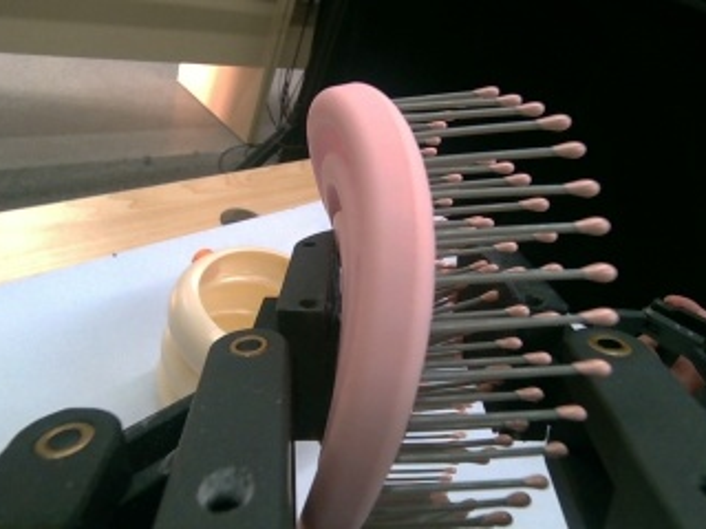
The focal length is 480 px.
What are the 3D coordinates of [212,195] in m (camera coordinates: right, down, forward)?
(-0.154, -0.076, 0.526)

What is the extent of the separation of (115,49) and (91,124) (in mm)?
415

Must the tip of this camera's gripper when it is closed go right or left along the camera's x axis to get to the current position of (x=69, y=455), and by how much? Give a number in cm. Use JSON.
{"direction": "left", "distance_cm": 4.2}

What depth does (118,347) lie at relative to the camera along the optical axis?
1.071 feet

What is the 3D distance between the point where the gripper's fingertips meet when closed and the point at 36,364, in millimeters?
286

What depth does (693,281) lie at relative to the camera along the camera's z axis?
100.5 cm

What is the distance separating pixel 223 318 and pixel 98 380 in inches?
3.43

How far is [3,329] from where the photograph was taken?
307mm

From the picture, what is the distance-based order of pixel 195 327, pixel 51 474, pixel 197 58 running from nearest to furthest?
pixel 51 474 → pixel 195 327 → pixel 197 58

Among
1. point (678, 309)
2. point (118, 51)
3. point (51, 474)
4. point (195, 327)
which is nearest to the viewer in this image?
point (51, 474)

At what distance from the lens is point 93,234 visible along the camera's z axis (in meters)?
0.421

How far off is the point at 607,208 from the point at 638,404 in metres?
1.164

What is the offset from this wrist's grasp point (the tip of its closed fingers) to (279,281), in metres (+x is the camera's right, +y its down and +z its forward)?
(-0.058, 0.009, 0.202)

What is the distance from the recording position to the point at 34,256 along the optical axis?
381mm

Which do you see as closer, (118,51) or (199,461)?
(199,461)

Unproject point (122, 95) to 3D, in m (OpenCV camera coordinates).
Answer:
(-0.945, -0.691, 1.947)

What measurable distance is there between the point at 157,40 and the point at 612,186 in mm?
1355

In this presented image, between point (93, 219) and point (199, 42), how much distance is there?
1.354 meters

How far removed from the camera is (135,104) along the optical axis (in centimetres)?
192.6

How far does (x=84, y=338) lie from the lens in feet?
1.058

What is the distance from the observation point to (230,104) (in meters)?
1.972

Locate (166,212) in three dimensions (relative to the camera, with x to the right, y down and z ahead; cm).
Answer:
(-18.7, -5.2, 47.9)

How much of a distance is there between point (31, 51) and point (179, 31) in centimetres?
42.1

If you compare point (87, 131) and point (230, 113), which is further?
point (230, 113)

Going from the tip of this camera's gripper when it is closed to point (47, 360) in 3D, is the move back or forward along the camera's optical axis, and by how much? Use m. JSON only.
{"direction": "forward", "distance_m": 0.191}

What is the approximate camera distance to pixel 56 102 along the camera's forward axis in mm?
1749

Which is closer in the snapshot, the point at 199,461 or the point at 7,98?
the point at 199,461
